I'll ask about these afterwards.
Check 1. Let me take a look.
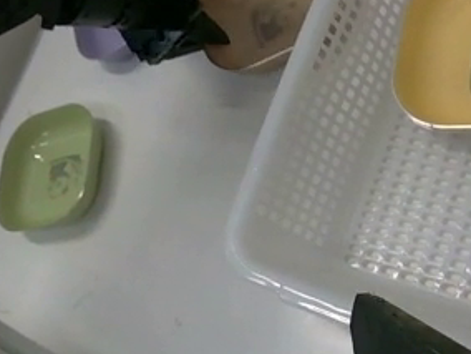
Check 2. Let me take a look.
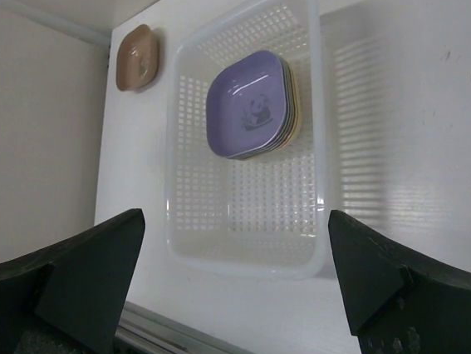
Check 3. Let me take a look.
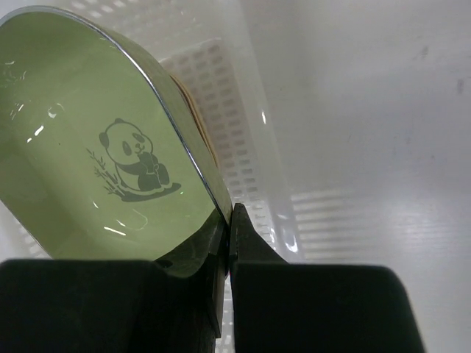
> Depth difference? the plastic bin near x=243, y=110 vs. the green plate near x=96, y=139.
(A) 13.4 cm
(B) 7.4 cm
(B) 7.4 cm
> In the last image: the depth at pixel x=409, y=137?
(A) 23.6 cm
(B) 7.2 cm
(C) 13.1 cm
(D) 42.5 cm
(A) 23.6 cm
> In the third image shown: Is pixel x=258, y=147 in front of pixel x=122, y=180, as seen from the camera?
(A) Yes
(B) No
(B) No
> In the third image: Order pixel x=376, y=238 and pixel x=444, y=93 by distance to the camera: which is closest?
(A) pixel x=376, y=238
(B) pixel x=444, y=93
(B) pixel x=444, y=93
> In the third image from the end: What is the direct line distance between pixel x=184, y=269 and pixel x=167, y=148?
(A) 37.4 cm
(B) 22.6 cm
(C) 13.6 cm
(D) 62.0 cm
(C) 13.6 cm
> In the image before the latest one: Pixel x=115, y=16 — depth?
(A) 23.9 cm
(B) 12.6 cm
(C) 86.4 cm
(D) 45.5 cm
(C) 86.4 cm
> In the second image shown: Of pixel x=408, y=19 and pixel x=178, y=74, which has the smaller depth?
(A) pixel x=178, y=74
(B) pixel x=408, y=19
(B) pixel x=408, y=19
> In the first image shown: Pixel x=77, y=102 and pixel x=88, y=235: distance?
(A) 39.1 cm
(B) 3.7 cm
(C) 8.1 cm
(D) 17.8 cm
(D) 17.8 cm
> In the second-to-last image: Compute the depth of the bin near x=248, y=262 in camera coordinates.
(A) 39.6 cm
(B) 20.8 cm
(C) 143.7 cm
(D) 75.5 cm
(A) 39.6 cm
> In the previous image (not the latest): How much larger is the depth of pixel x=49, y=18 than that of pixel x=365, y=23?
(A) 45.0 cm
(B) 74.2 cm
(A) 45.0 cm
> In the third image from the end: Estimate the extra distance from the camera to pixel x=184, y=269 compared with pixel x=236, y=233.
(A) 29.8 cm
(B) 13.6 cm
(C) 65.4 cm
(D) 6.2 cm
(B) 13.6 cm
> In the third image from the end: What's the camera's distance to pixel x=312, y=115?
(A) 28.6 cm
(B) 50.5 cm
(B) 50.5 cm
